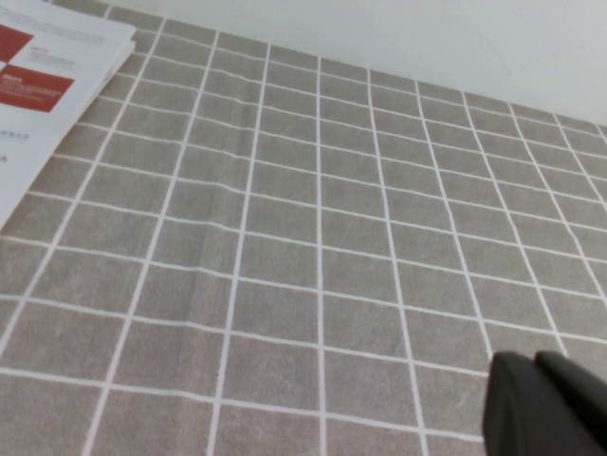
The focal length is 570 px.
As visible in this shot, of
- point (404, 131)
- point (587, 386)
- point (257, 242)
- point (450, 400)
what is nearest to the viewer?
point (587, 386)

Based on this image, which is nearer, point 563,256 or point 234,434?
point 234,434

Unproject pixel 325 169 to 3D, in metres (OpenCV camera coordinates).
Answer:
(0.018, -0.052, 0.418)

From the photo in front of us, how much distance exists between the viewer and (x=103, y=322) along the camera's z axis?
277 mm

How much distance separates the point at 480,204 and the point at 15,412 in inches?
13.17

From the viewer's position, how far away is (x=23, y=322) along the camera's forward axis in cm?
26.6

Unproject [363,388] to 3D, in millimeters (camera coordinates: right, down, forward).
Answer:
(31, 73, 287)

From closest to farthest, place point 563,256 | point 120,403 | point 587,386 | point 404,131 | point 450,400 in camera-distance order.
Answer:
1. point 587,386
2. point 120,403
3. point 450,400
4. point 563,256
5. point 404,131

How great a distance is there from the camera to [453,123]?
1.710 feet

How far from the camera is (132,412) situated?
0.25 m

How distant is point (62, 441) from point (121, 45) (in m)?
0.33

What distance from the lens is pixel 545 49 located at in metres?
0.55

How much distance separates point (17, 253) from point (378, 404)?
196mm

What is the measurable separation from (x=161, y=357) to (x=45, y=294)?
0.07 metres

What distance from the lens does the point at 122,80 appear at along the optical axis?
1.431 ft

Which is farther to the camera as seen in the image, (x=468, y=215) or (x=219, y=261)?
(x=468, y=215)

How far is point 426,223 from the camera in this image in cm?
40.1

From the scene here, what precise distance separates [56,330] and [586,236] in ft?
1.23

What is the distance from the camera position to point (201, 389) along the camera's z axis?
0.864ft

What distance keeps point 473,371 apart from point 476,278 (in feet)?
0.25

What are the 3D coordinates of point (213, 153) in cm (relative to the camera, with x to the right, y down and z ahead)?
(-6.1, -6.0, 39.8)

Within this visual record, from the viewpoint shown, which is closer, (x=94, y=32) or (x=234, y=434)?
(x=234, y=434)

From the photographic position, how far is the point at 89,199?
0.34 meters
